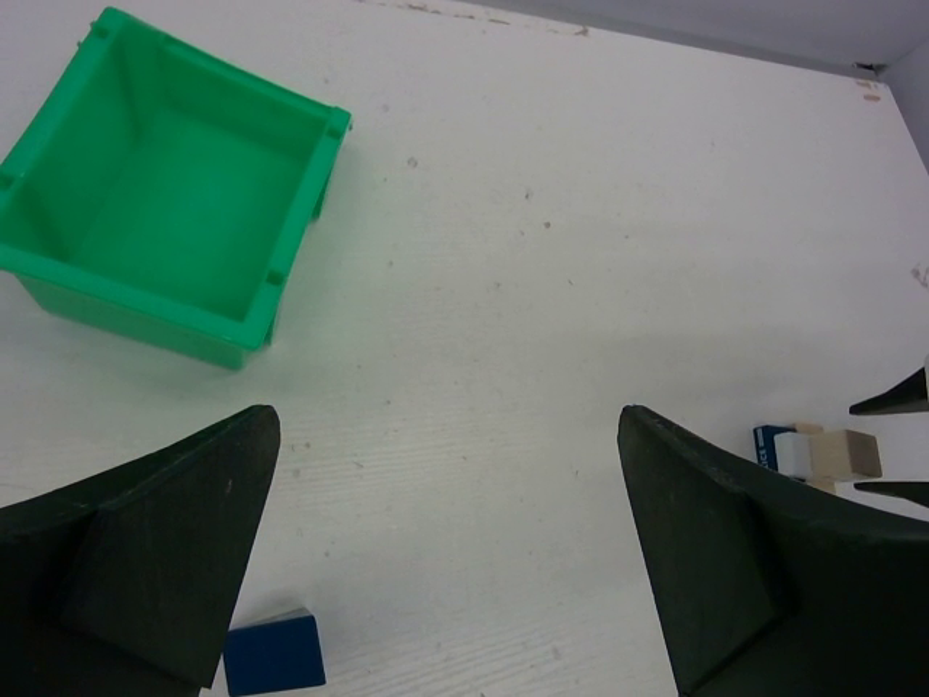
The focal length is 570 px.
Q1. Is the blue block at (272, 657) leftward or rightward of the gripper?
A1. left

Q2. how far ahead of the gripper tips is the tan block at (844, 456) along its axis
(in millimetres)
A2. 121

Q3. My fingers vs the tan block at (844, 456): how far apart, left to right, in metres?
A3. 0.263 to the right

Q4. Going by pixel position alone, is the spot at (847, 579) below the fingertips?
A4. yes

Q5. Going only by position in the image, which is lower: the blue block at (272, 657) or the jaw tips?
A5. the blue block at (272, 657)

